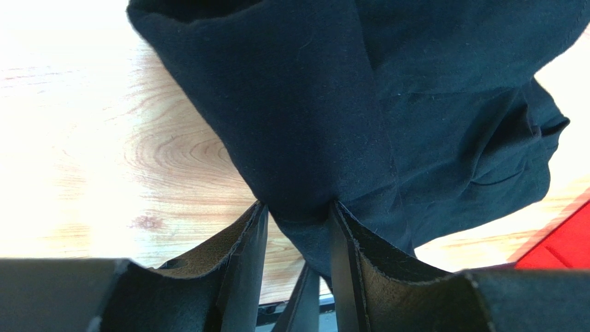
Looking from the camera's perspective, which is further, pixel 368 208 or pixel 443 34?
pixel 368 208

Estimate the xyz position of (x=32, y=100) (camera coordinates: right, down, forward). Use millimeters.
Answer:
(-102, -26, 113)

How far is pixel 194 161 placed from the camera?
0.502 feet

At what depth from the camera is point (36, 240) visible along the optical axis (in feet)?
0.504

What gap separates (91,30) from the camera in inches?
4.15

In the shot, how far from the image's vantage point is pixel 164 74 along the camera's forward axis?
0.122 meters

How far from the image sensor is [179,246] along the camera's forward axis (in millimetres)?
190

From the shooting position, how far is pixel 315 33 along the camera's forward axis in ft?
0.358

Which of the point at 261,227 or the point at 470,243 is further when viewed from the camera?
the point at 470,243

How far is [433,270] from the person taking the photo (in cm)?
7.1

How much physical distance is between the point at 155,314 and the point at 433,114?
172 mm

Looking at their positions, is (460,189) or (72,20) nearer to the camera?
(72,20)

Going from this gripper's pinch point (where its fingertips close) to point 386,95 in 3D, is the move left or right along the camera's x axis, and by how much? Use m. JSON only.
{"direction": "right", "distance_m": 0.046}

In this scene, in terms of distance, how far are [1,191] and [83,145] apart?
0.042 metres

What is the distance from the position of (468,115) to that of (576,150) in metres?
0.176

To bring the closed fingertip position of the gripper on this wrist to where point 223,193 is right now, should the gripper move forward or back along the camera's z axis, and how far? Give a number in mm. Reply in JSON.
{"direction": "forward", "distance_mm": 24}

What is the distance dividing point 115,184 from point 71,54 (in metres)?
0.064

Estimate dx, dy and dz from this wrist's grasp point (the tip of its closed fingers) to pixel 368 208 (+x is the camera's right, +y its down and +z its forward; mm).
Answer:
(41, 4, 25)

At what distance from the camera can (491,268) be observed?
40.7cm

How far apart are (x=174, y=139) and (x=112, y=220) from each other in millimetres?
62

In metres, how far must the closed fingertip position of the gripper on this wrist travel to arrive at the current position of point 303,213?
0.010

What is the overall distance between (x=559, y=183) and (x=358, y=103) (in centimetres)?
29.8

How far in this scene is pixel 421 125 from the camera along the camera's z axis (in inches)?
6.89

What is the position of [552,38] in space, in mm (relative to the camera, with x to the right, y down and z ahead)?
(126, -65, 147)

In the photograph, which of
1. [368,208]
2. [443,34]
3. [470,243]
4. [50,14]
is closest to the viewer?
[50,14]

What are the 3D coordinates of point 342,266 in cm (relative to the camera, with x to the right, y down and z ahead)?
(1.3, 3.0, 9.2)

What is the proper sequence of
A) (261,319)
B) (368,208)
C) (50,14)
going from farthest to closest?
(261,319)
(368,208)
(50,14)
